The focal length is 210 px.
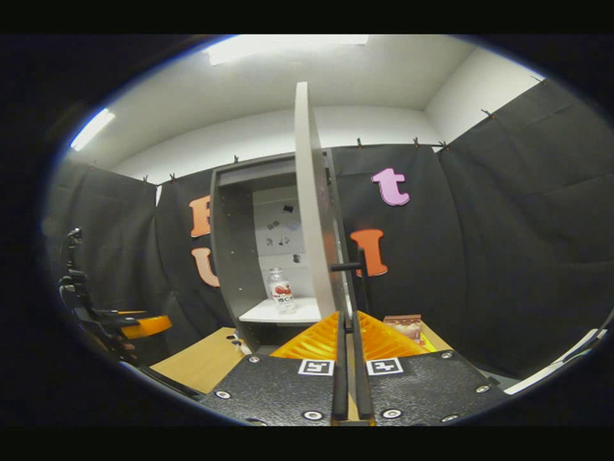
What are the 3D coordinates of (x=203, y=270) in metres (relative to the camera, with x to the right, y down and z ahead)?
(-0.694, 0.286, 1.202)

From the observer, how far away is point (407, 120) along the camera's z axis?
5.362ft

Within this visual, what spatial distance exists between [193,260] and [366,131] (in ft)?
6.18

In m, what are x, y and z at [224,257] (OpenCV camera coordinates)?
(-0.295, 0.105, 0.677)

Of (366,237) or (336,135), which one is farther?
(336,135)

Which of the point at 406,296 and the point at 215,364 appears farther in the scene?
the point at 406,296

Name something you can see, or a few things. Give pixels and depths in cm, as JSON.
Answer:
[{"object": "small box", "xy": [403, 323], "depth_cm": 75.5}, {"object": "bottle", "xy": [280, 291], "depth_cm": 67.9}, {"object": "door", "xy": [314, 211], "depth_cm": 17.3}]

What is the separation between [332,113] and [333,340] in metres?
2.17

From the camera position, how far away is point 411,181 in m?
1.07

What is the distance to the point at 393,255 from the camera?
104.2cm

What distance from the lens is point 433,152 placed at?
1.08 m

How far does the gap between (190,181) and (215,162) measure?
590mm

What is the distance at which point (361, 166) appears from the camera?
1.14 metres

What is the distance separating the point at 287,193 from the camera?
0.99m

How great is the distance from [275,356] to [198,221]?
1.36 m

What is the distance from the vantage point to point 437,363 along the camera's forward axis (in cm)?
5.3

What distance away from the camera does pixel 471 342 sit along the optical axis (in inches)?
31.19
